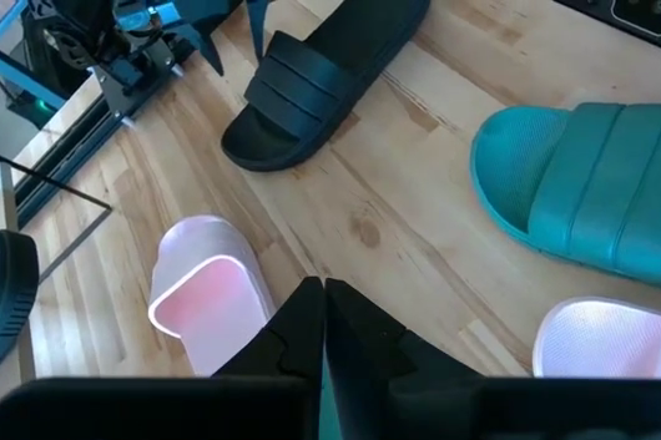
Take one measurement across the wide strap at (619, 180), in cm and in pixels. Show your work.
Actual size ≈ 9.7 cm
Edge pixels: (597, 265), (640, 104)
Apparent size = √((640 - 597)² + (265 - 104)²) = 167 px
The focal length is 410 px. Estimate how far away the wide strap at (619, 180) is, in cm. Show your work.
Distance from the camera = focal length · actual size / apparent size = 410 · 9.7 / 167 = 23.8 cm
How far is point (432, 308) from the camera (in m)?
0.30
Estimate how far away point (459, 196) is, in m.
0.32
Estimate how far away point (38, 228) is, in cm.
62.1
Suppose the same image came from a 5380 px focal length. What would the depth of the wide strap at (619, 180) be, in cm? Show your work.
Distance from the camera = focal length · actual size / apparent size = 5380 · 9.7 / 167 = 312.5 cm
